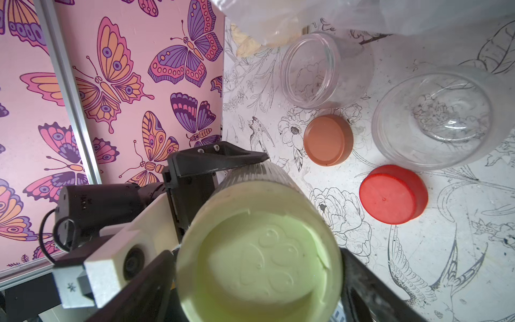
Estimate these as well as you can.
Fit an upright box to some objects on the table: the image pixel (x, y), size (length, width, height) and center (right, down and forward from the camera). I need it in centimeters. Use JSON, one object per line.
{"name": "red plastic cap", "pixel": [392, 194], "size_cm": [6.4, 6.4, 3.1], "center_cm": [18.1, 4.0, 24.6]}
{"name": "brown plastic cap", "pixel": [328, 139], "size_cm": [7.7, 7.5, 2.0], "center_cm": [12.2, -3.3, 31.3]}

